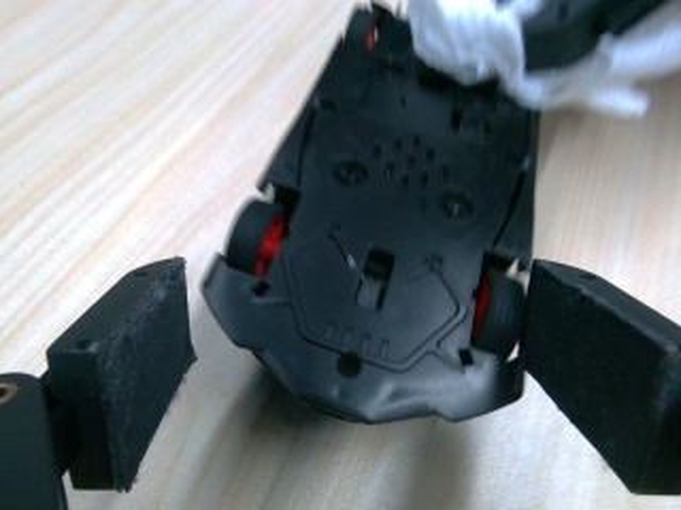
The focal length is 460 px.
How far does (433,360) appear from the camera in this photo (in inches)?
3.34

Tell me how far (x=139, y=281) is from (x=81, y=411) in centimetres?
2.5

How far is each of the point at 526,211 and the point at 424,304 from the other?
3.4 centimetres

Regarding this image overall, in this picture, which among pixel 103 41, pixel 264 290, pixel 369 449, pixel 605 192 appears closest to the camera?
pixel 264 290

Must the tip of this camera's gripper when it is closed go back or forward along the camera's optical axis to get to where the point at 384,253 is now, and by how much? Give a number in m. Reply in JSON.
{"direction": "back", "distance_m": 0.019}

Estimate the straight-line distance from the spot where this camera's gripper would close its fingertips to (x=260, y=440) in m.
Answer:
0.046

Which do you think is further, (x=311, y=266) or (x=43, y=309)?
(x=43, y=309)

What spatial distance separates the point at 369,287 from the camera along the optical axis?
0.091m

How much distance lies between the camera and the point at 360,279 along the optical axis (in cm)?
9.1

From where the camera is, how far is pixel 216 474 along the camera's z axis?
0.360 feet

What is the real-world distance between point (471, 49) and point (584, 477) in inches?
4.37

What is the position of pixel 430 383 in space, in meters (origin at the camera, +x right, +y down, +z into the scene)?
(0.016, 0.023, 0.083)

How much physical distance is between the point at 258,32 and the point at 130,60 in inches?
2.25

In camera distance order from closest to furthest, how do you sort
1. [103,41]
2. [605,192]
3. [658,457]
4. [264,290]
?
[658,457]
[264,290]
[605,192]
[103,41]

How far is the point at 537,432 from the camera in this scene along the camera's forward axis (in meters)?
0.122

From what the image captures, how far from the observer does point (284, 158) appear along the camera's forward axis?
102mm

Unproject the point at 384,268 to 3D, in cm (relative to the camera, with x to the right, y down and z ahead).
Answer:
(0.9, 0.3, 9.4)

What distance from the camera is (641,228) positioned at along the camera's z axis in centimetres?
16.1

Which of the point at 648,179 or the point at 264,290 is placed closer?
the point at 264,290

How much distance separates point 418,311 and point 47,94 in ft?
0.570

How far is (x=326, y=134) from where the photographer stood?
10.9cm

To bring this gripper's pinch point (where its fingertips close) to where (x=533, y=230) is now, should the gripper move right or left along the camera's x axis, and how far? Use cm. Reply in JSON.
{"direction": "right", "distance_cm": 3.8}

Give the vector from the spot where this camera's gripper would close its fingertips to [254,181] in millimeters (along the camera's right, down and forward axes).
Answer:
(-33, -33, 46)

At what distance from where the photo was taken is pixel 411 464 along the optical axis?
0.115 m

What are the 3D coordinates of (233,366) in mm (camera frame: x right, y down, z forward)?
(-29, 30, 124)

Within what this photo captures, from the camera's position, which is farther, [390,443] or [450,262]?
[390,443]
